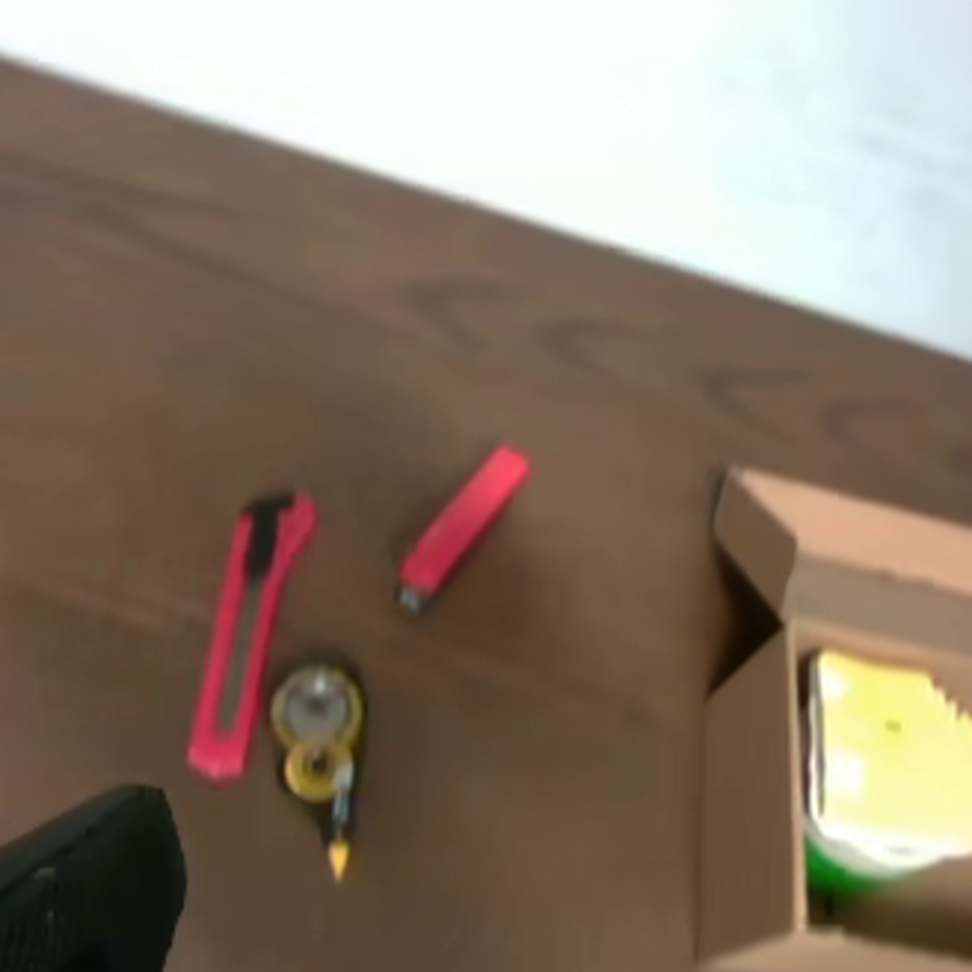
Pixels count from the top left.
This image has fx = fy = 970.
### teleop check: sideways distance from claw to the red cutter near [283, 517] in cm? Digits only. Use signs: + is left.
17

### How far does the arm still need to advance before the fingertips are even with the red cutter near [283, 517] in cm? Digits only.
36

